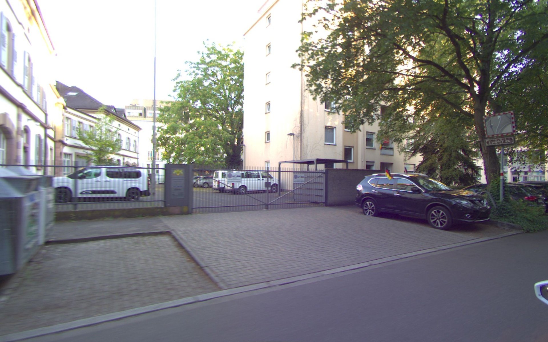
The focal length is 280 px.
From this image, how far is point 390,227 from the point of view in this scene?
849 cm

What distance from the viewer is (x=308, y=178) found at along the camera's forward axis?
13035 mm

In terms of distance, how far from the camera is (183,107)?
3609cm

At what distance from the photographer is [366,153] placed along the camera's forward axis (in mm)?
27247

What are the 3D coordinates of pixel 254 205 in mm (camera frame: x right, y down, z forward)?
(-1013, 1429, 13071)

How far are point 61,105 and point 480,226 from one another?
110ft

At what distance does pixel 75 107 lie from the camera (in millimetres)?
34817

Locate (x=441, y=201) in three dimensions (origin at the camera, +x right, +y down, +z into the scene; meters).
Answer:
(5.11, 0.83, 8.68)

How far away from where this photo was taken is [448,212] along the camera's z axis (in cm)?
863

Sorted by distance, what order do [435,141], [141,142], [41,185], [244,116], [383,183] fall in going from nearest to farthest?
[41,185] < [383,183] < [435,141] < [244,116] < [141,142]

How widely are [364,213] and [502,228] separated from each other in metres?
4.25

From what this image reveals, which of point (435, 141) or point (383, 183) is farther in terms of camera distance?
point (435, 141)

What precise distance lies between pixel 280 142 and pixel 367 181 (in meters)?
14.7

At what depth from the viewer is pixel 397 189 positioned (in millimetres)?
10083

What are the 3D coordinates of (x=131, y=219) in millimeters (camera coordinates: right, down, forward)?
(-4400, 1371, 8542)

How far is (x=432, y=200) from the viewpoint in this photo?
895 centimetres

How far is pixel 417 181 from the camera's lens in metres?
9.74

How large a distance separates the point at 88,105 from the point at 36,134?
21.0 m

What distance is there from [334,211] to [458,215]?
424 cm

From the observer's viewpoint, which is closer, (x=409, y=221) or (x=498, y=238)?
(x=498, y=238)

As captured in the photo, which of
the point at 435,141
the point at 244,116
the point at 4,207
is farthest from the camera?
the point at 244,116

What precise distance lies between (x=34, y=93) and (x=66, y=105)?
1497cm
